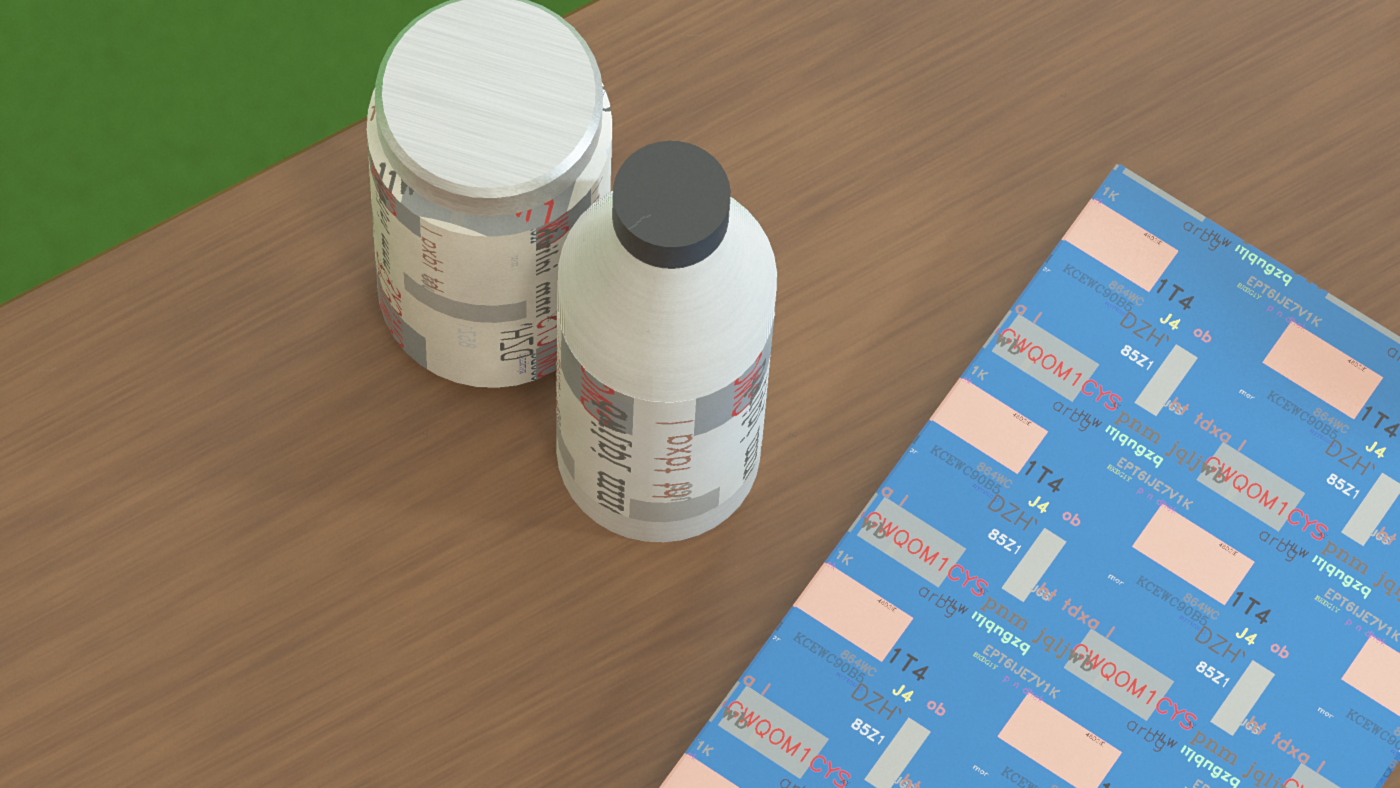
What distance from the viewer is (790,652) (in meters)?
1.459

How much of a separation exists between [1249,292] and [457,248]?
234mm

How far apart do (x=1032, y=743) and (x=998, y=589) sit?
1.79 inches

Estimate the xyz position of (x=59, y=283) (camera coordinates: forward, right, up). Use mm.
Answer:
(1523, -182, 31)

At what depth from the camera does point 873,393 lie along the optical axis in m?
1.516

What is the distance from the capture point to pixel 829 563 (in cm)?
147.0

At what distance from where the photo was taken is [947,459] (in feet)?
4.866

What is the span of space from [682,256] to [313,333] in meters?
0.194

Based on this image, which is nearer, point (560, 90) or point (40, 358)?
point (560, 90)

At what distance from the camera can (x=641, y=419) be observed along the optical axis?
1.419 m

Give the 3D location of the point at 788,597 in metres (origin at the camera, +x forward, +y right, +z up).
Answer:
(1.491, 0.025, -0.057)

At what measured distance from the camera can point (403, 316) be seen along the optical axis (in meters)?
1.489

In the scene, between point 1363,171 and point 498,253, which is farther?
point 1363,171

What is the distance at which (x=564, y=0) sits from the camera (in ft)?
7.715

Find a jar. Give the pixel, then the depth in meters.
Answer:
(482,183), 1.400 meters

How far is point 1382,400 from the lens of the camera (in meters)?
1.494

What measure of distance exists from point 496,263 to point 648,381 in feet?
0.208
